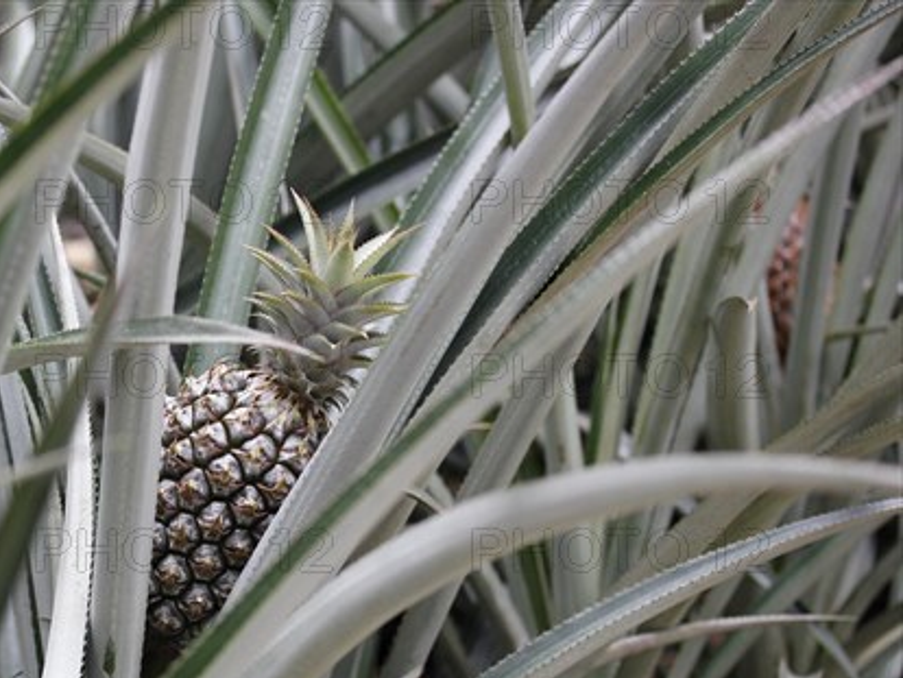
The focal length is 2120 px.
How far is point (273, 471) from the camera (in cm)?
121.4
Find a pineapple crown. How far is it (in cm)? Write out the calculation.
Position in the image: (326, 306)
Edges: (315, 402), (350, 206)
Apparent size = sqrt((350 - 315)**2 + (402 - 206)**2) = 199 px
True size ~ 11.5 cm
Depth = focal length * true size / apparent size = 2120 * 11.5 / 199 = 122.5 cm
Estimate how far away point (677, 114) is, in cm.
120.4
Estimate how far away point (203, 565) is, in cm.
121.7
